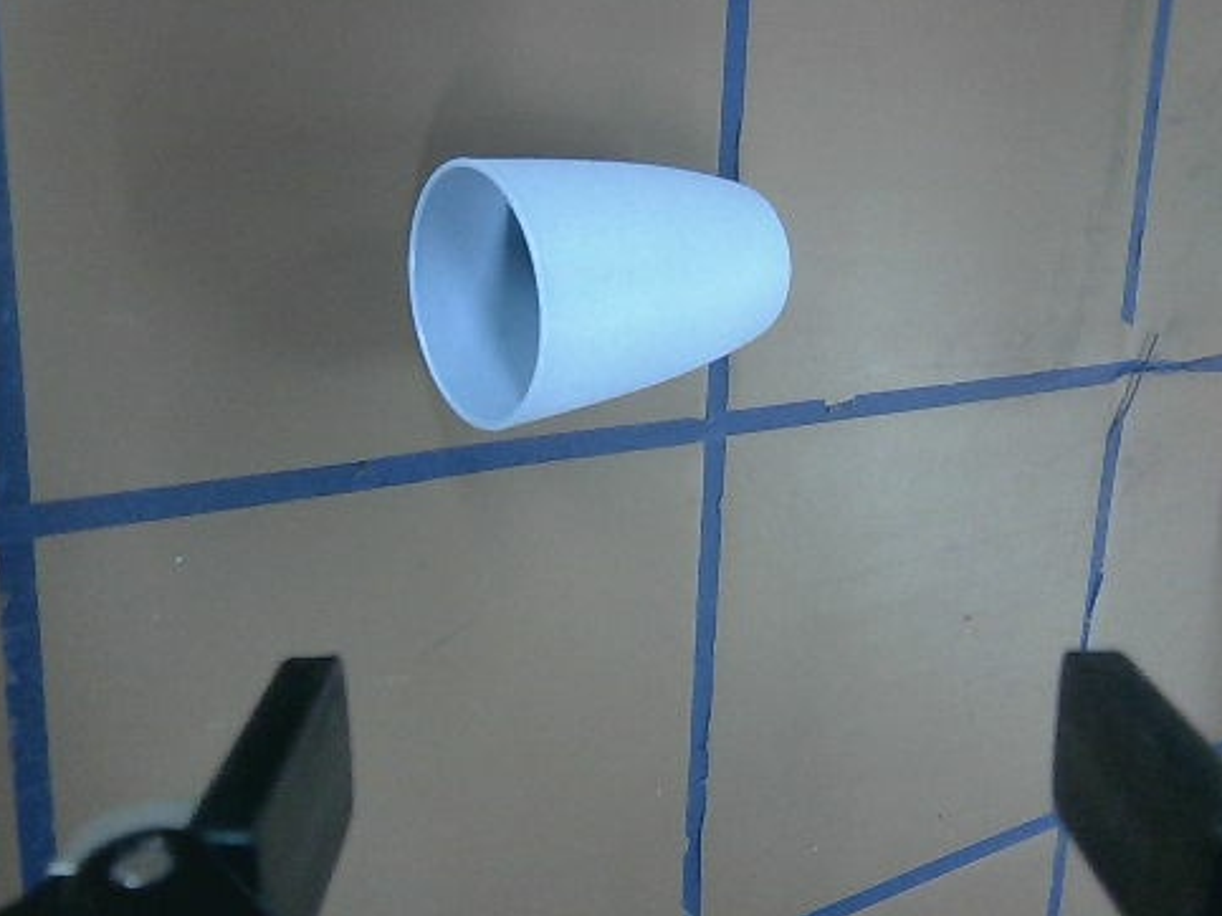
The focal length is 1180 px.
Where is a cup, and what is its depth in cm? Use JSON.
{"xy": [575, 284], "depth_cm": 32.3}
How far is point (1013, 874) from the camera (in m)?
0.616
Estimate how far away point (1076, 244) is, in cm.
54.3
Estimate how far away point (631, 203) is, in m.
0.347
